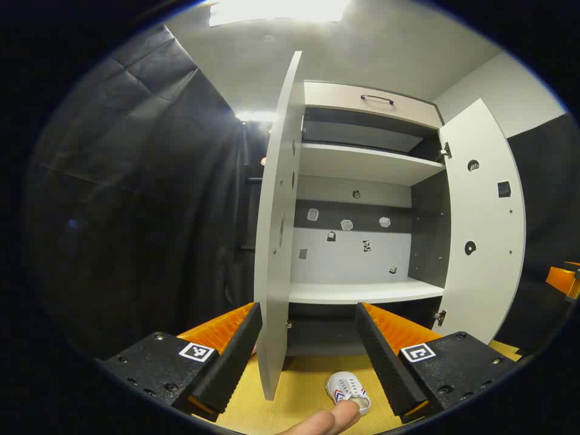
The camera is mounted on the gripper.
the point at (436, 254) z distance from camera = 48.1 centimetres
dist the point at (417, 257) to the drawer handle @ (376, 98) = 67.5 centimetres
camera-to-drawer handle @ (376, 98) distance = 49.2 centimetres
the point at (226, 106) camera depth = 94.1 centimetres
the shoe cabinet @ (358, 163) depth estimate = 53.4 centimetres
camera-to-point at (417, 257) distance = 59.4 centimetres
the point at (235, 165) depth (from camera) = 106.9 centimetres
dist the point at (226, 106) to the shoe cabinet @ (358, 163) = 93.1 centimetres
